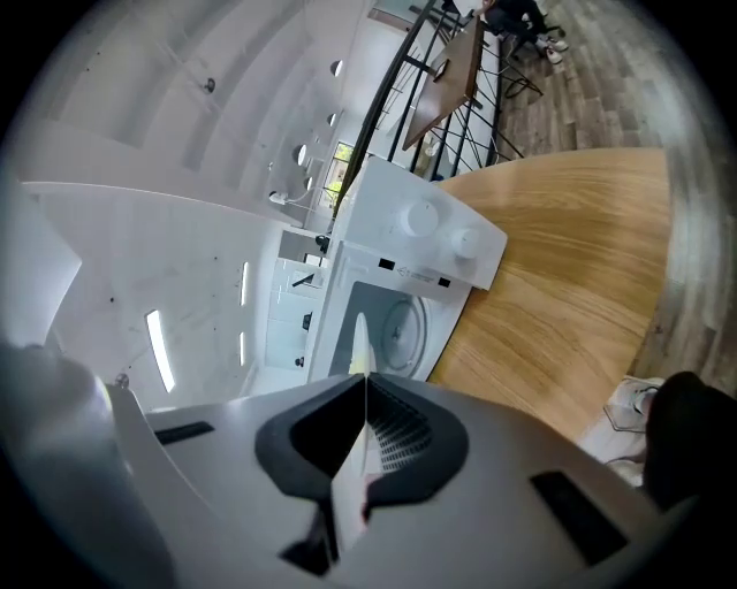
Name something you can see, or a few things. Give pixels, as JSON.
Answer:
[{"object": "plate", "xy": [359, 346]}]

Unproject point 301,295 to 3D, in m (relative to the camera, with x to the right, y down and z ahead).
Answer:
(-2.203, 0.120, 5.384)

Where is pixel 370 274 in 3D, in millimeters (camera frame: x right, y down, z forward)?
(1, -23, 234)

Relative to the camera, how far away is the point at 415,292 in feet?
0.859

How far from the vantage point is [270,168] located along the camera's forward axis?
12.481ft

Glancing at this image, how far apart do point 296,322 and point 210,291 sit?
2803mm

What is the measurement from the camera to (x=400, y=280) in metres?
0.248

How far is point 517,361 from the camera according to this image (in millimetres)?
199

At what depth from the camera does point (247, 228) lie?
4015 millimetres

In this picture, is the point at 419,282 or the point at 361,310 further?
the point at 361,310

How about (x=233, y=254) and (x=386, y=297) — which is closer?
(x=386, y=297)

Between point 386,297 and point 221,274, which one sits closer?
point 386,297

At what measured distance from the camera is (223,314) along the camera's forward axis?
396.3 centimetres

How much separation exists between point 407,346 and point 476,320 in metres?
0.166

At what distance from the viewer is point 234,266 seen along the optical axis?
4.016m

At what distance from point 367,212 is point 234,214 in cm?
485.8

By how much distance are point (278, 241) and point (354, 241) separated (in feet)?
18.046

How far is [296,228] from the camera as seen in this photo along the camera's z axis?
4852 mm
